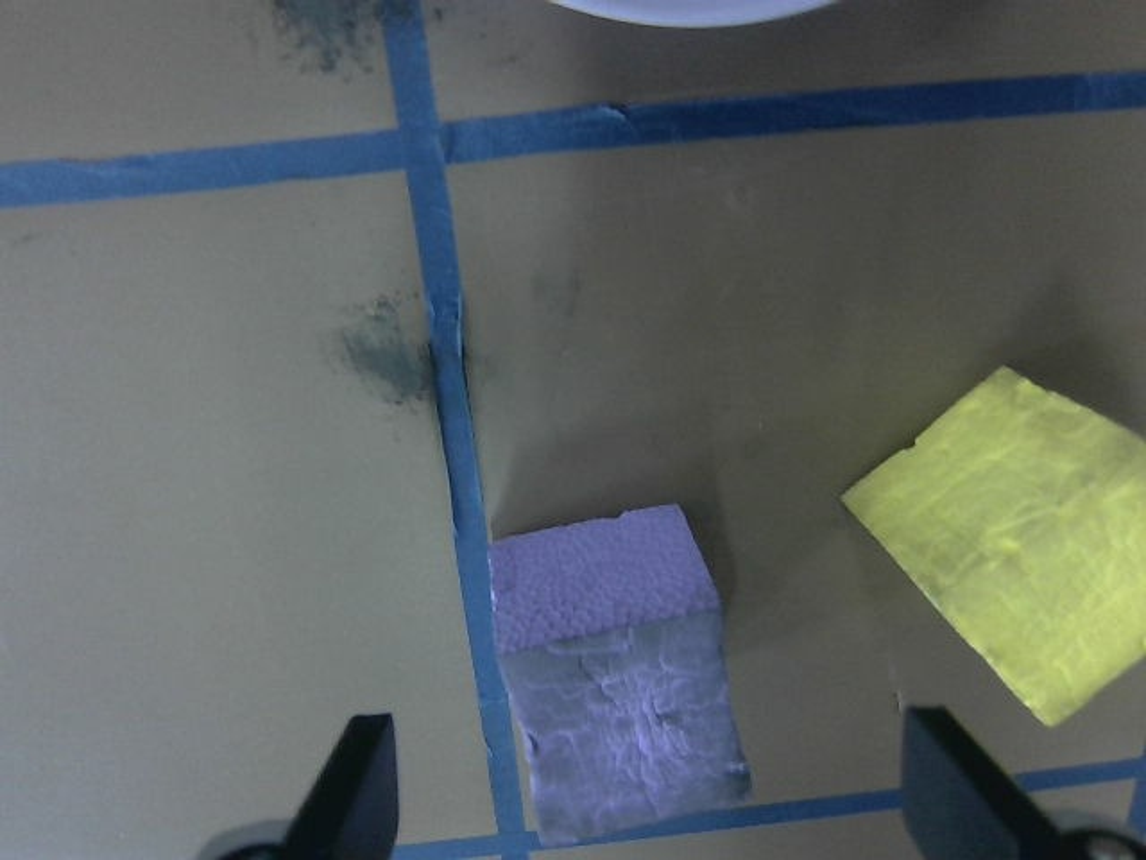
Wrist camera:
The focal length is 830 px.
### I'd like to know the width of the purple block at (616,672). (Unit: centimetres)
Roughly 5.3 centimetres

